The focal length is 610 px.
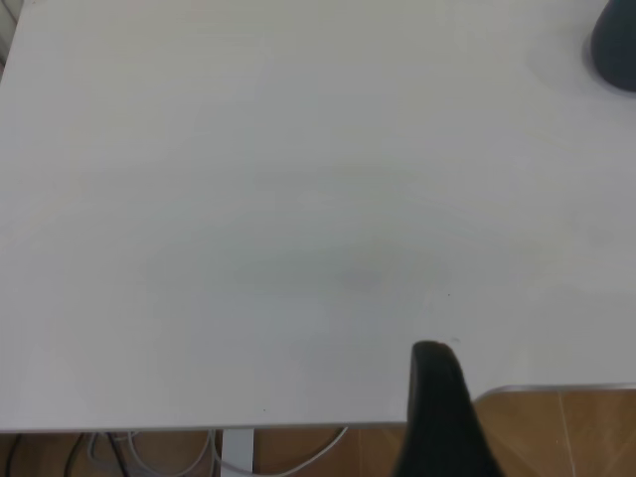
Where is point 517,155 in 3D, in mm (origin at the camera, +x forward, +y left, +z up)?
(540, -170, 80)

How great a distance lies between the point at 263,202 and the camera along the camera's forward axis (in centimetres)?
52.9

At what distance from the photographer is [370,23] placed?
614 millimetres

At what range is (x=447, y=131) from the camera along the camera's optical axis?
55.4 cm

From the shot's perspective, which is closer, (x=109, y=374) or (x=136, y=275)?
(x=109, y=374)

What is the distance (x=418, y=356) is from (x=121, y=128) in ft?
1.670

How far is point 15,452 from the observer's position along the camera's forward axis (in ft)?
4.308

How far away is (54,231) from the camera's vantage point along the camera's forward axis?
1.714 feet

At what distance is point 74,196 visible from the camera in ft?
1.761

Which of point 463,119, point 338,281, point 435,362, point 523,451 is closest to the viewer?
point 435,362

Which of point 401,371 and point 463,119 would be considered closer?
point 401,371

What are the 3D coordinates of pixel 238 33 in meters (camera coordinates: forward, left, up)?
(0.614, 0.087, 0.213)

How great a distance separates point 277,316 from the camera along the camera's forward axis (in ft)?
1.583

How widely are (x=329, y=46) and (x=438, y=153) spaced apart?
0.161 metres

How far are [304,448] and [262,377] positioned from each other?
0.856 m

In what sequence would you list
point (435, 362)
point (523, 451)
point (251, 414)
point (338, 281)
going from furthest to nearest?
point (523, 451), point (338, 281), point (251, 414), point (435, 362)

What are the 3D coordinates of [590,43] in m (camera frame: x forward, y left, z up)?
(0.580, -0.251, 0.192)

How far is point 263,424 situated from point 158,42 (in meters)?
0.392

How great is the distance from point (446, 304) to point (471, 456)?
402 mm

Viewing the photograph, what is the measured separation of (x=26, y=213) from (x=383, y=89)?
33.8 centimetres

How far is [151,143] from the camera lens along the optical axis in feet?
1.833

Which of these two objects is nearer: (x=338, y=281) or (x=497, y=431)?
(x=338, y=281)

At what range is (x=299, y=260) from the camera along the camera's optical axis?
50.3cm
